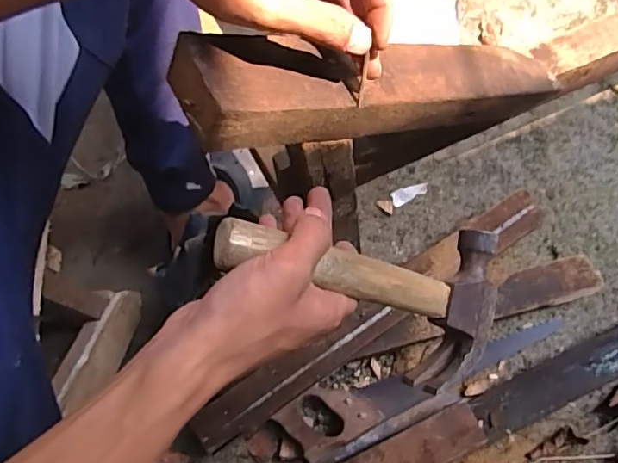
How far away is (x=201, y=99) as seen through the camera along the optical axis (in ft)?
0.983

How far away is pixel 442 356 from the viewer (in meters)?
0.384

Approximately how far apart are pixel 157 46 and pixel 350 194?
0.256 meters

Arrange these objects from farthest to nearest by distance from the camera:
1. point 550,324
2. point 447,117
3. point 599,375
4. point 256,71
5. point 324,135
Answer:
point 550,324
point 599,375
point 447,117
point 324,135
point 256,71

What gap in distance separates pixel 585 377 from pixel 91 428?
612 mm

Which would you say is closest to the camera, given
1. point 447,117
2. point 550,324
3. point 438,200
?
point 447,117

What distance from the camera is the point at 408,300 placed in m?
0.346

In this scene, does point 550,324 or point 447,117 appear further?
point 550,324

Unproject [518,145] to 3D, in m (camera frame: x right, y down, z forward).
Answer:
(0.341, -0.139, 0.820)

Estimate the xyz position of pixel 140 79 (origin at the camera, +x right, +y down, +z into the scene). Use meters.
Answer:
(-0.170, -0.156, 0.571)

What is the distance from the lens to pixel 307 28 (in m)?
0.291

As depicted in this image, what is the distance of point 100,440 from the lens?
0.835ft

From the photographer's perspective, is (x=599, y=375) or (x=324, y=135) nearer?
(x=324, y=135)

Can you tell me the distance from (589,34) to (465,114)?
20.5cm

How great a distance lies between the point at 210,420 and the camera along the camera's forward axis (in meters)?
0.656

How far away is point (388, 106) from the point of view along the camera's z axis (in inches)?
14.32

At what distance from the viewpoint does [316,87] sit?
0.337 metres

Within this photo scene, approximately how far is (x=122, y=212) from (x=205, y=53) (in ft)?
2.019

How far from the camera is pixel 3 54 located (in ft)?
1.408

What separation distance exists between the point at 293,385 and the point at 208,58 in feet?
1.522

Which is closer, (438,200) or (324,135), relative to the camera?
(324,135)

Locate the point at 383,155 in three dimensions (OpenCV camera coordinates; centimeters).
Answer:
(7.3, -7.3, 50.3)

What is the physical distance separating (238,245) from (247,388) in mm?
429
